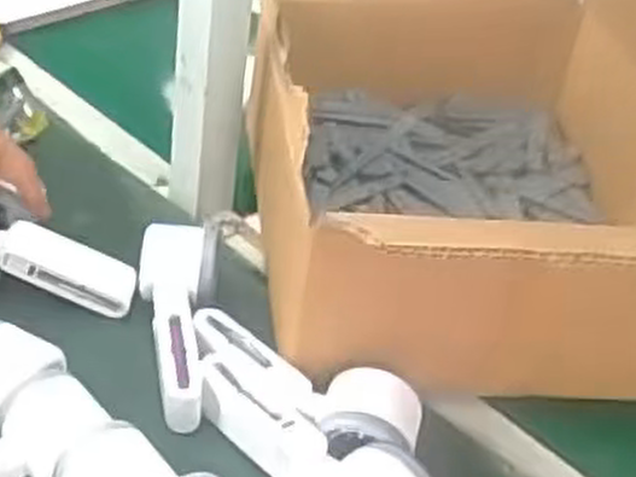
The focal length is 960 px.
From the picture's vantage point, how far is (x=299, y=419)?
0.588 m

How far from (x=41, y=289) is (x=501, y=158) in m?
0.409

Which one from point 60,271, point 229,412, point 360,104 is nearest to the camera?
point 229,412

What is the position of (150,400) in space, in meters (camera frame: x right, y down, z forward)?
(-0.113, 0.109, 0.635)

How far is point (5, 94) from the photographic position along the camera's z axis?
80.7 cm

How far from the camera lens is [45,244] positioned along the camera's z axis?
69.2 centimetres

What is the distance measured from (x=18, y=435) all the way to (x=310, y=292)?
0.198 meters

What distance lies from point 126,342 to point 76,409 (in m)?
0.119

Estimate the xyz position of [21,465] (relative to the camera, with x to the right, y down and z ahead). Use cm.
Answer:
(-17.3, 13.4, 53.9)

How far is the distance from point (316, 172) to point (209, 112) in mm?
97

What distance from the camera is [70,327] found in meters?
0.682

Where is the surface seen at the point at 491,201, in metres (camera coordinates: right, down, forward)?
(0.136, -0.031, 0.835)

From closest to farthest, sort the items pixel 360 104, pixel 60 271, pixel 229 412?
pixel 229 412 < pixel 60 271 < pixel 360 104

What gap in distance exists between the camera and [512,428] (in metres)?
0.672

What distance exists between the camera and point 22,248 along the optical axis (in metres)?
0.681

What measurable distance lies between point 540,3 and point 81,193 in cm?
44.0

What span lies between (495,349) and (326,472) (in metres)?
0.166

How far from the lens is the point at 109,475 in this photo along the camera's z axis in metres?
0.534

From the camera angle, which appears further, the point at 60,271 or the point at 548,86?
the point at 548,86

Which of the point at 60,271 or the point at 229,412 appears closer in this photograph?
the point at 229,412

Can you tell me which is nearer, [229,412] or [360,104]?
[229,412]

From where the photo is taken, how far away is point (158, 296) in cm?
66.1

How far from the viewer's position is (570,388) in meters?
0.679
